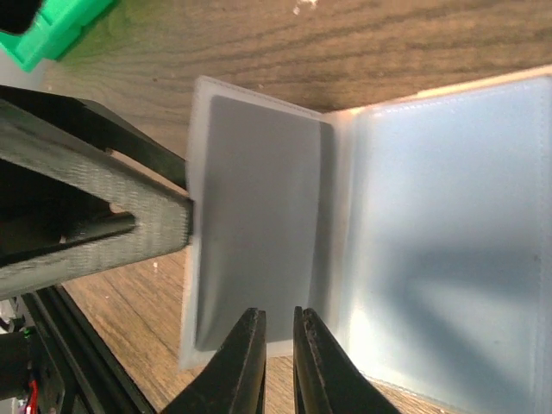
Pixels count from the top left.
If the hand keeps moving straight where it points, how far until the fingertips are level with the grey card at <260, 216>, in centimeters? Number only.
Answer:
3.5
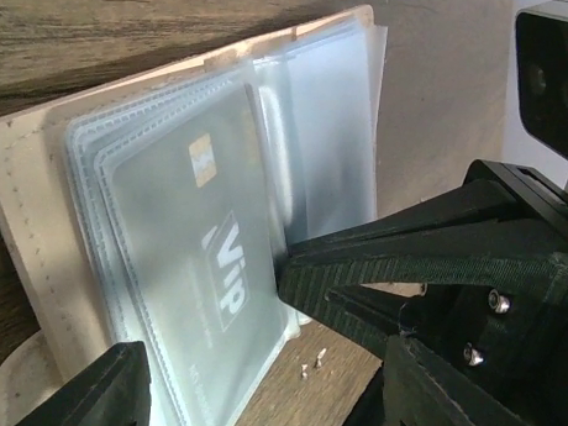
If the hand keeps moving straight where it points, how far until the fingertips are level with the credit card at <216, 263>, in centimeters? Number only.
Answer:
3.2
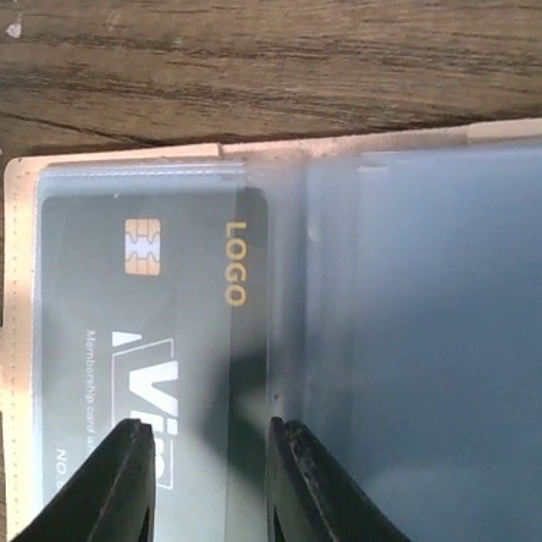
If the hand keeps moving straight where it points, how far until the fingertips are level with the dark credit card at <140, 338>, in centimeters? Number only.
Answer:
2.2
